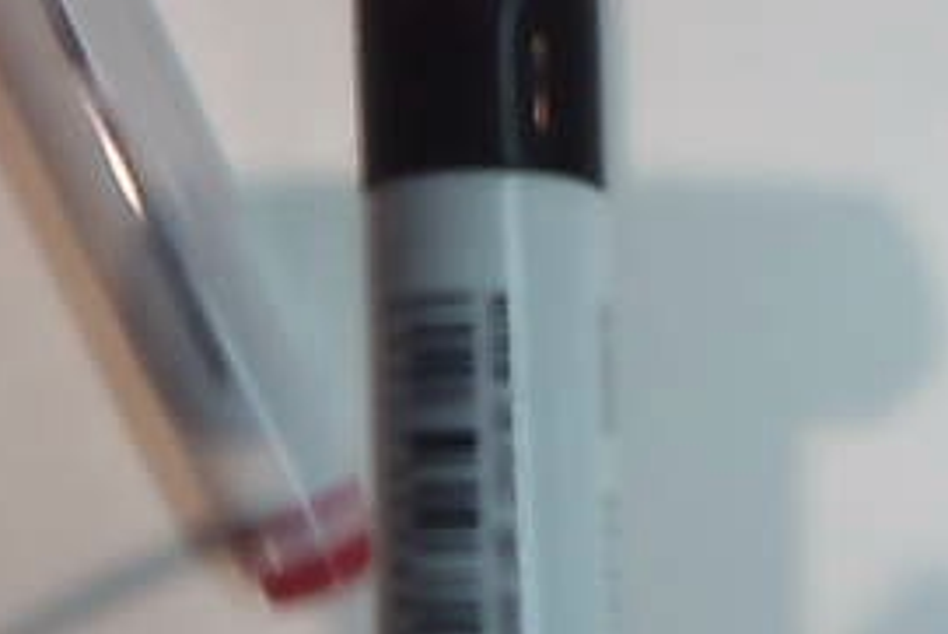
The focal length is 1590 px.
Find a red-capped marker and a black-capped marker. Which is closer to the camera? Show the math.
Red-capped marker: pixel (89, 106), depth ≈ 16.1 cm
Black-capped marker: pixel (474, 527), depth ≈ 9.3 cm
Comparison: 9.3 < 16.1
Closer: black-capped marker
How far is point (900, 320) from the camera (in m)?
0.194
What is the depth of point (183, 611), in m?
0.184
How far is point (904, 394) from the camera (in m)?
0.196
